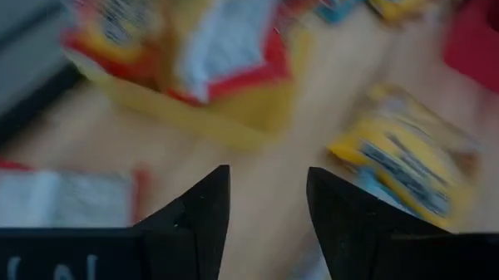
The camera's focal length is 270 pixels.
In this image, how far are the gripper's fingertips from the yellow packet at (421, 154)? Measure in cm. Tell me briefly. 21.0 cm.
